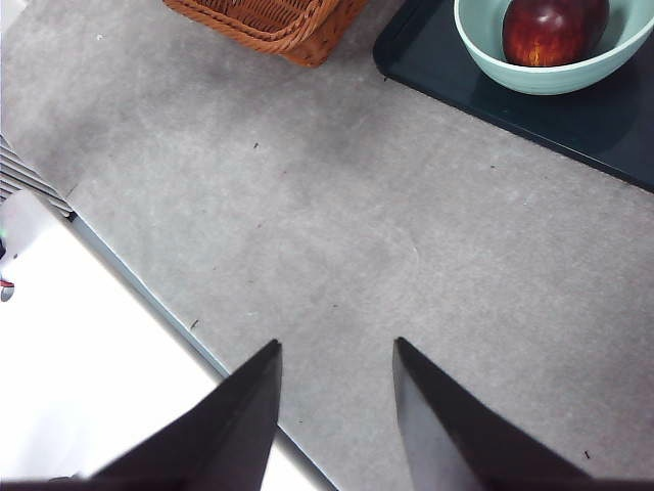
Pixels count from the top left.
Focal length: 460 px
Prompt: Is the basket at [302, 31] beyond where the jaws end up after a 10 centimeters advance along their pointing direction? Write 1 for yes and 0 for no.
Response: 1

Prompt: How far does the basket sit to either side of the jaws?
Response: About 2.4 centimeters left, I think.

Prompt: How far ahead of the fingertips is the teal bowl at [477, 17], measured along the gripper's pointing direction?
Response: The teal bowl: 24.1 centimeters.

